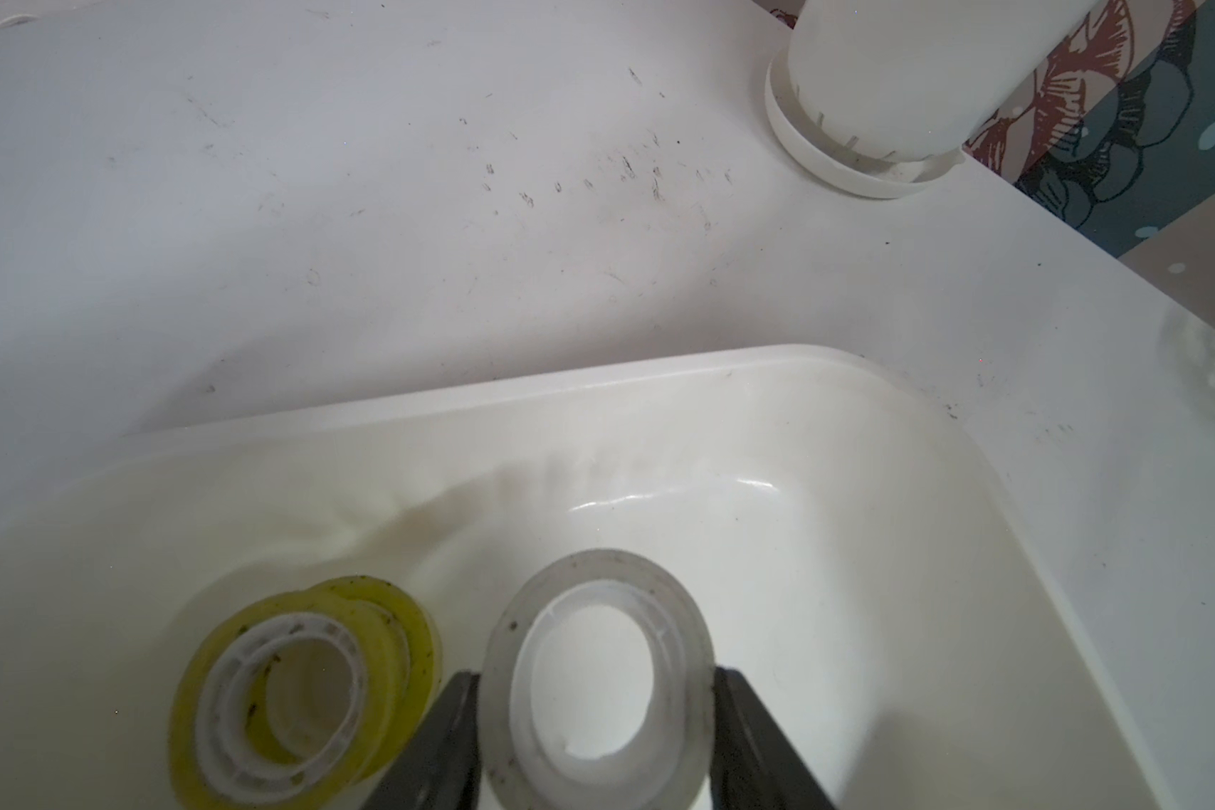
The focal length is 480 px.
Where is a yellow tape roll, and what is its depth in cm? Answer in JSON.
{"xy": [267, 793], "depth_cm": 10.3}
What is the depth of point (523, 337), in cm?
20.1
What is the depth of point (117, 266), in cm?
18.6
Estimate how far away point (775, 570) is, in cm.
17.5
